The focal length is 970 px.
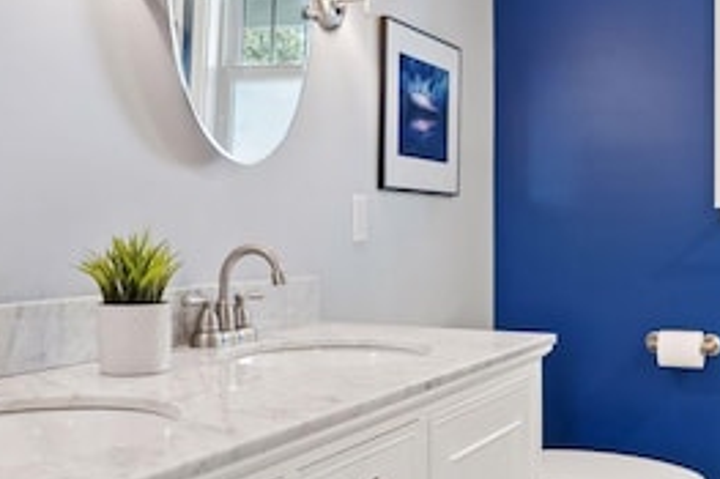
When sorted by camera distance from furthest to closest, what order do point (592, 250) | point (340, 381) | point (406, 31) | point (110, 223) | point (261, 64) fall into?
point (592, 250) → point (406, 31) → point (261, 64) → point (110, 223) → point (340, 381)

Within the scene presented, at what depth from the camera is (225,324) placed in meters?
1.71

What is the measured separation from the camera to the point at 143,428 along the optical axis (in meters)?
1.12

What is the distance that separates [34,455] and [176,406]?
173 mm

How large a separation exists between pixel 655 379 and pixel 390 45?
4.22 feet

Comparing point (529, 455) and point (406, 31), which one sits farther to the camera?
point (406, 31)

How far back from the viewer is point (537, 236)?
3.07 m

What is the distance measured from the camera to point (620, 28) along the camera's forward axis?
294cm

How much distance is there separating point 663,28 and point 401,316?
119cm

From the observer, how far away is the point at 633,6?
292cm

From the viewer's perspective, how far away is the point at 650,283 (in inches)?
114

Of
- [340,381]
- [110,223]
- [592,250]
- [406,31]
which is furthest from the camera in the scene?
[592,250]

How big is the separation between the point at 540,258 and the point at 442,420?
1.70 m

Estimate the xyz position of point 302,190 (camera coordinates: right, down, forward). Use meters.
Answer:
(-0.13, -0.11, 2.12)

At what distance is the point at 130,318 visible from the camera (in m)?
1.34

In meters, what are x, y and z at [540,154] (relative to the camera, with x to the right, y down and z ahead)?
(0.57, -0.27, 3.06)

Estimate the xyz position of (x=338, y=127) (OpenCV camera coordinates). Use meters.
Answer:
(-0.05, -0.26, 2.27)

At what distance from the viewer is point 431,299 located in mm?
2725

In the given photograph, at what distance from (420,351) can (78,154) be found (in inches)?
26.4

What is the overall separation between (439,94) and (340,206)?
0.62 metres

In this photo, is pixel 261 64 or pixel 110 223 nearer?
pixel 110 223

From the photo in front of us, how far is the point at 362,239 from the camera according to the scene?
93.1 inches

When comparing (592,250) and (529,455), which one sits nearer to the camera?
(529,455)
